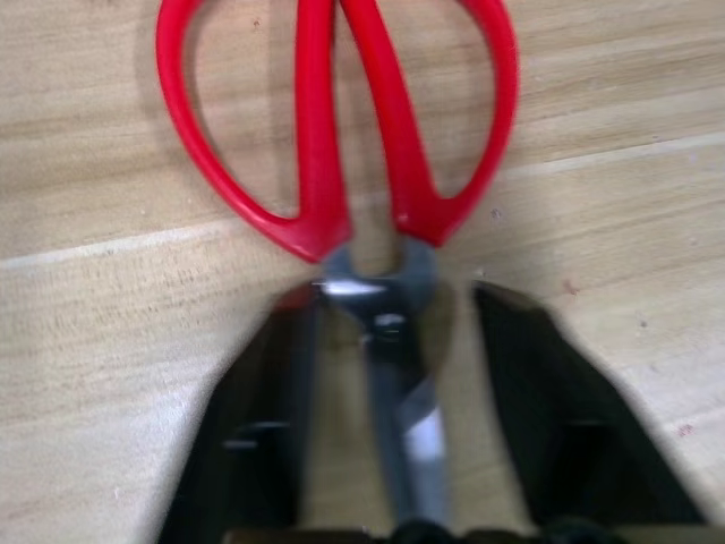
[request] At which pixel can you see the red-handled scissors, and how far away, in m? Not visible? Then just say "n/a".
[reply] (318, 149), 0.11 metres
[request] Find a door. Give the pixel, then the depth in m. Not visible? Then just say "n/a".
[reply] n/a
